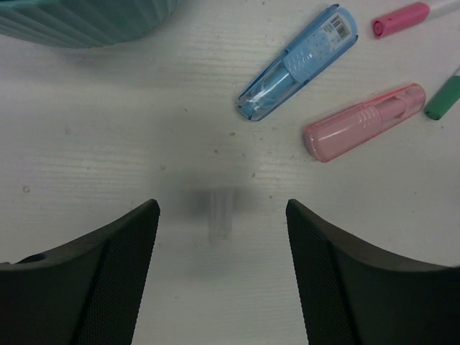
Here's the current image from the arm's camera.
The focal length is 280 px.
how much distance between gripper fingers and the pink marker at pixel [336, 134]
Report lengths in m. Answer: 0.094 meters
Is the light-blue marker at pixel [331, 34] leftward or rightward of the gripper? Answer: right
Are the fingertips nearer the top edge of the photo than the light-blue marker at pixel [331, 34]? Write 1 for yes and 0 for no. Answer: 0
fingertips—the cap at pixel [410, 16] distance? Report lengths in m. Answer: 0.170 meters
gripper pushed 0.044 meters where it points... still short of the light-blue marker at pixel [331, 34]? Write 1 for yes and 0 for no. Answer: 1
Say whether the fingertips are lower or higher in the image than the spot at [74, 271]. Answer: higher
